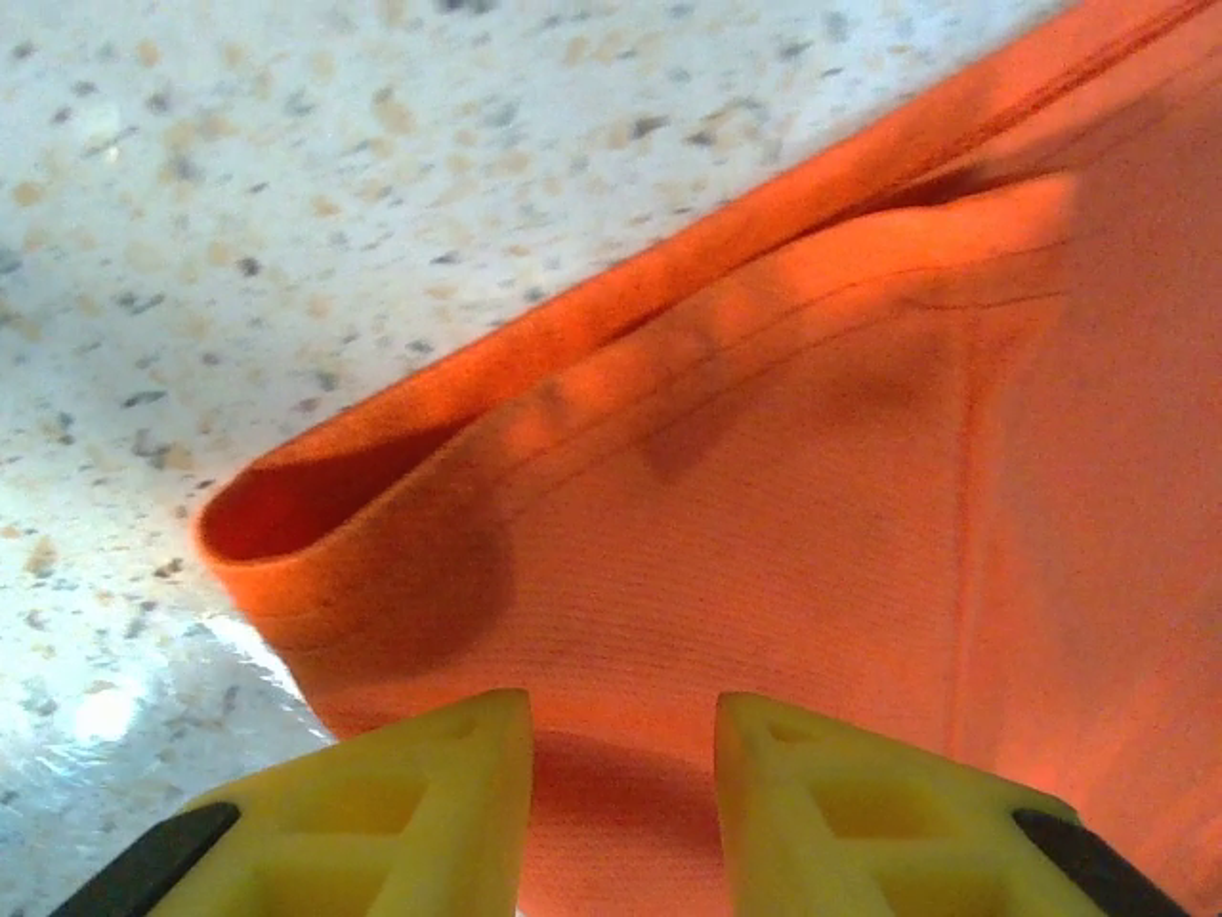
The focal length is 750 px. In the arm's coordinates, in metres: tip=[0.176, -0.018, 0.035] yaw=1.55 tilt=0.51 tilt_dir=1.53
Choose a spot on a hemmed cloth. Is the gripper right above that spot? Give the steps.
Hemmed cloth: pixel (802, 478)
Spot straight below the gripper: (548, 627)
Error right in the picture ≈ 0.049 m
Error up in the picture ≈ 0.012 m
Picture right, in the arm's axes = (cos(yaw), sin(yaw)) = (cos(1.55), sin(1.55)) = (0.021, 1.000)
Picture up, in the arm's axes = (-sin(yaw), cos(yaw)) = (-1.000, 0.021)
Move = error right × picture right + error up × picture up = 0.049 × (0.021, 1.000) + 0.012 × (-1.000, 0.021) = (-0.011, 0.049) m
New position = tip + move = (0.176, -0.018) + (-0.011, 0.049) = (0.165, 0.031) m
Distance to move = √((-0.011)² + 0.049²) = 0.050 m
Lined up (within 0.02 m)? 0.050 ≥ 0.02, so no
